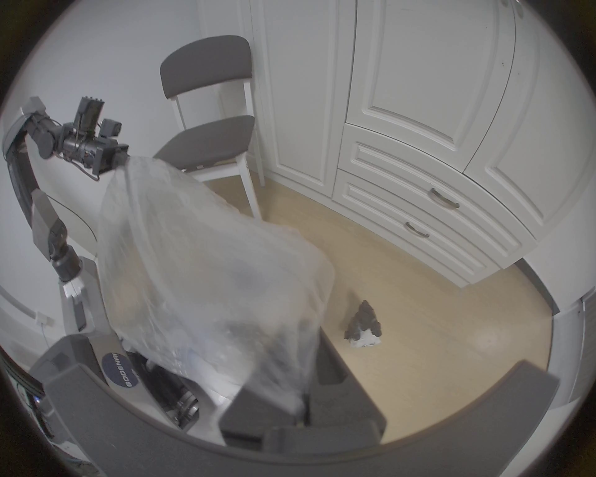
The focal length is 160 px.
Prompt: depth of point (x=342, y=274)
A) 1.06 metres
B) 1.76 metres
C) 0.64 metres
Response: C

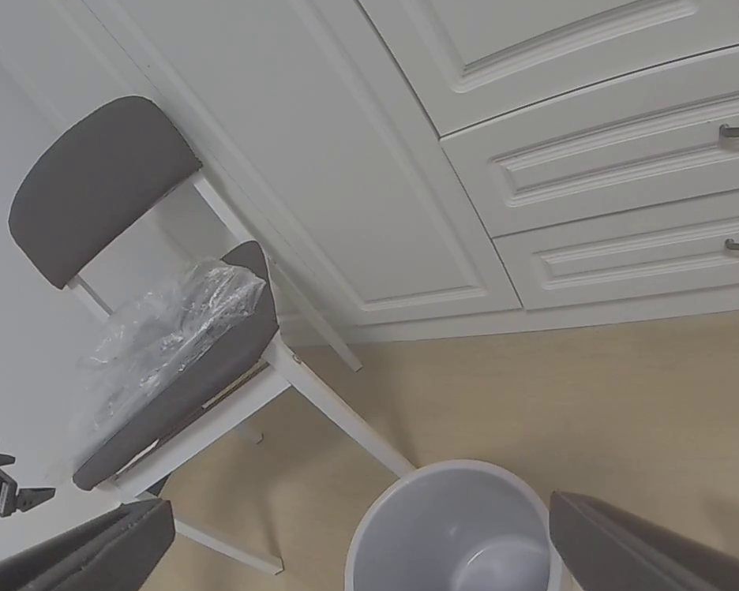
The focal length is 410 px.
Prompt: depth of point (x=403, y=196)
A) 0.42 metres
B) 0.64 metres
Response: B

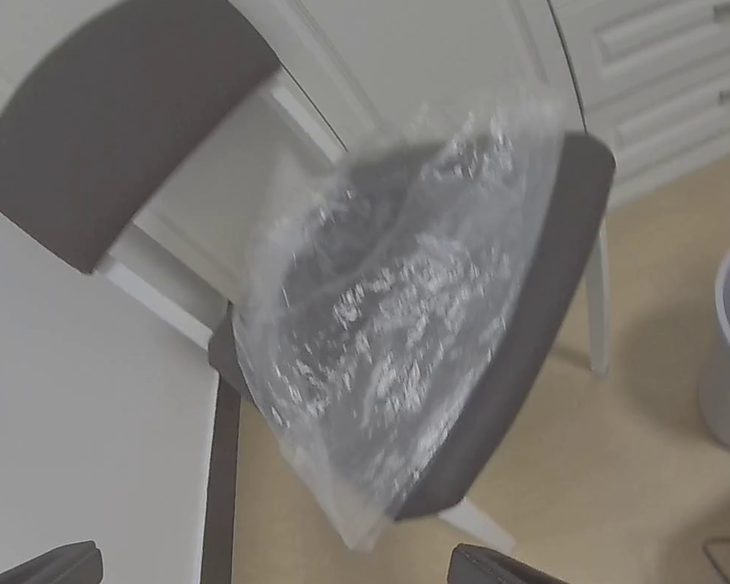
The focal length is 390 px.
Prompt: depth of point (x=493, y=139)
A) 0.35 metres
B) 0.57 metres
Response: A

